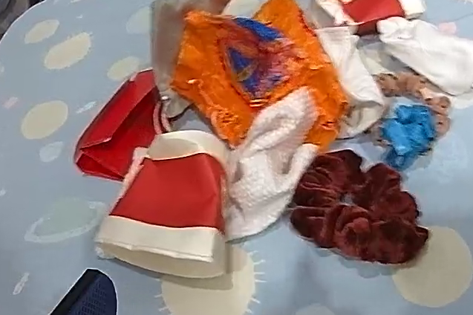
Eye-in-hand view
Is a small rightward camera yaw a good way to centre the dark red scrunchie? Yes.
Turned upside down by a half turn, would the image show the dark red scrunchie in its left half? Yes.
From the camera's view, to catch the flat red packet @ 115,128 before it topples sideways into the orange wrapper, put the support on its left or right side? Right.
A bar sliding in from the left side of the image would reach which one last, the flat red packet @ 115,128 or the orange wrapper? The orange wrapper.
